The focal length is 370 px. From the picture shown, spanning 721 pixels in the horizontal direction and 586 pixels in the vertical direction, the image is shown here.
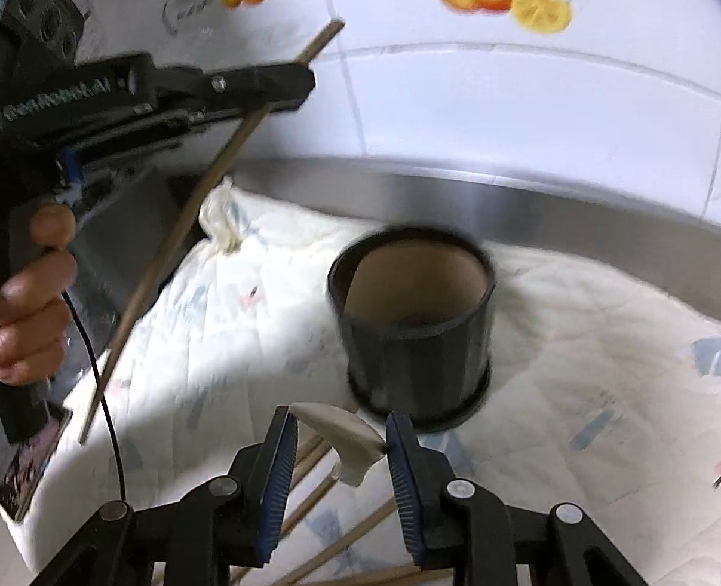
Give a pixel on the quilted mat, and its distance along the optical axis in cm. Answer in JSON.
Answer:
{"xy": [606, 338], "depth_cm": 26.5}

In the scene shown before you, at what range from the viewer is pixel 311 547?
0.664 feet

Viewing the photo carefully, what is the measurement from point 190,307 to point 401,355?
31.8cm

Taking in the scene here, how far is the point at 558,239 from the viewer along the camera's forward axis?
27.9 cm

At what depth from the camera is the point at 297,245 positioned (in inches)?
17.17

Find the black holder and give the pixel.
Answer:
(415, 326)

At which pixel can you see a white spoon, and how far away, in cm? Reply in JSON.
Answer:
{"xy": [343, 436], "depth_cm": 11.4}

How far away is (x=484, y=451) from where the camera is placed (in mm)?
234

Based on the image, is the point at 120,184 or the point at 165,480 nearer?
the point at 165,480

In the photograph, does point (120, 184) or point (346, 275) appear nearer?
point (346, 275)

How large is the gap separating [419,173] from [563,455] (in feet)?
0.85

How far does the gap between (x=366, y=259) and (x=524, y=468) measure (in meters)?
0.19

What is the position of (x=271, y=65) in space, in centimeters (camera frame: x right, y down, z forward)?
(-3.3, -8.9, 11.8)

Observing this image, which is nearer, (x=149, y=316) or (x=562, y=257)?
(x=562, y=257)

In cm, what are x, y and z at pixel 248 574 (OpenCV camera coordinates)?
(-7.6, 19.6, 18.9)

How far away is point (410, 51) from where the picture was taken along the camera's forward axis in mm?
255

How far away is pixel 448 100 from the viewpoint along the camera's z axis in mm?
273

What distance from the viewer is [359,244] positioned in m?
0.25

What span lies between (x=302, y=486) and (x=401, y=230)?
0.20 meters

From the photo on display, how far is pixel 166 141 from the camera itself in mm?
142
